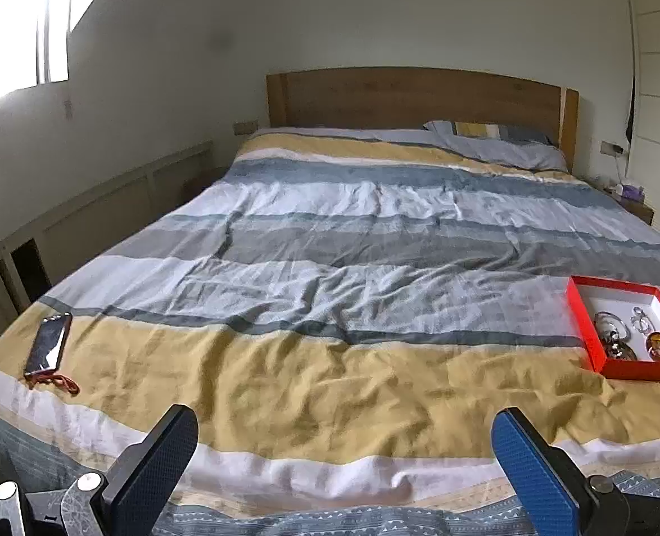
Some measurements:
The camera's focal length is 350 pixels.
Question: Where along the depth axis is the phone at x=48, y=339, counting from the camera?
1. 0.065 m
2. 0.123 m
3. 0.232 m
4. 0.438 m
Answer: 4.

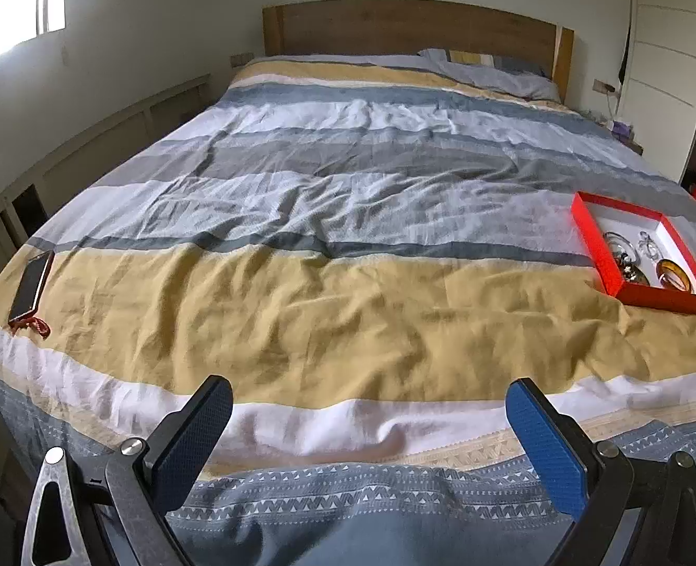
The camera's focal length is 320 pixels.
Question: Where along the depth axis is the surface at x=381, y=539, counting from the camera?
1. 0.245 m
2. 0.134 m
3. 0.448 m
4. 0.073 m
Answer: 2.

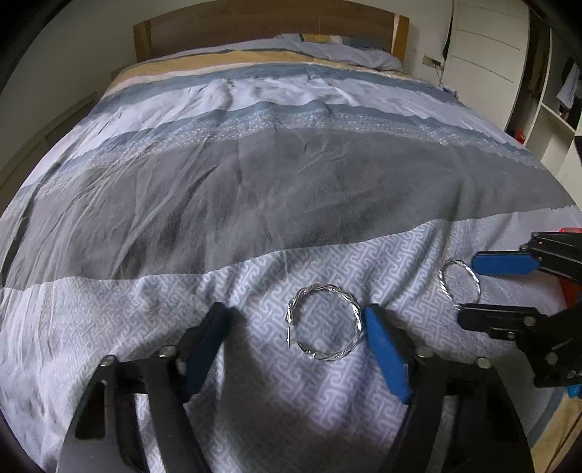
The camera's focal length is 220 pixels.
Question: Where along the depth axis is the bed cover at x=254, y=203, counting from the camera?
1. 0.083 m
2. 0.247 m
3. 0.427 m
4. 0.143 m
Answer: 4.

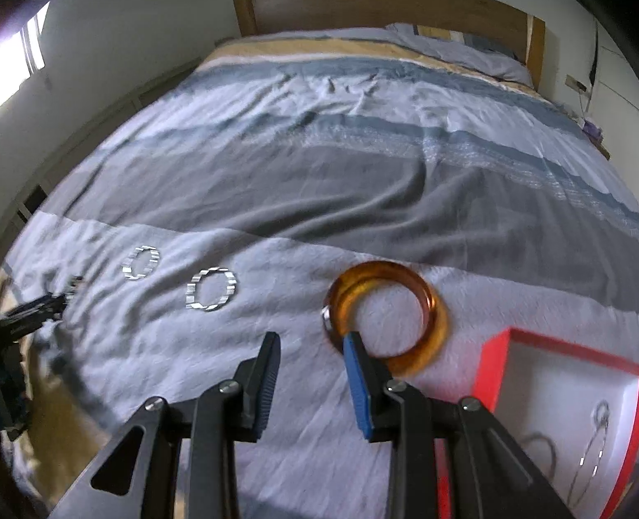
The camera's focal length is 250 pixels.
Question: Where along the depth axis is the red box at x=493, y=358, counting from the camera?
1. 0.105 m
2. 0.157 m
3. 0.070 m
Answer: 1.

